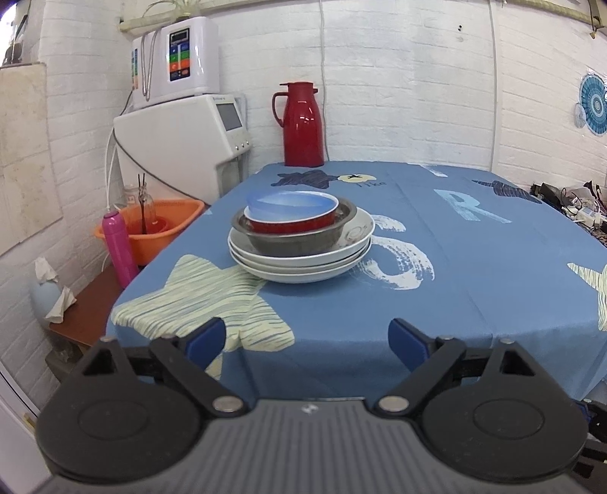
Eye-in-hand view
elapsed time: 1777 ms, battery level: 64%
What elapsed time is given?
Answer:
The elapsed time is 1777 ms.
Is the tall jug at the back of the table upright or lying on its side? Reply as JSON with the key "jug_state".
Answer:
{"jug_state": "upright"}
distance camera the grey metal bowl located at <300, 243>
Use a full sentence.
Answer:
The camera's distance to the grey metal bowl located at <300, 243> comes out to 28 cm.
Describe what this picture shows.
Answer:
A black two-fingered gripper faces a cloth-covered table holding a stack of bowls and a tall jug, with white appliances and a painted brick wall behind.
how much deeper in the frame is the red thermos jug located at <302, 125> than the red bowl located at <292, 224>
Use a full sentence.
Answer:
The additional distance from the camera to the red thermos jug located at <302, 125>, beyond the red bowl located at <292, 224>, is 59 cm.
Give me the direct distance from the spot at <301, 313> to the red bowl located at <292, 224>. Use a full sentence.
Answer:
Between the spot at <301, 313> and the red bowl located at <292, 224>, the distance is 9 cm.
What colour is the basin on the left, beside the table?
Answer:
Orange
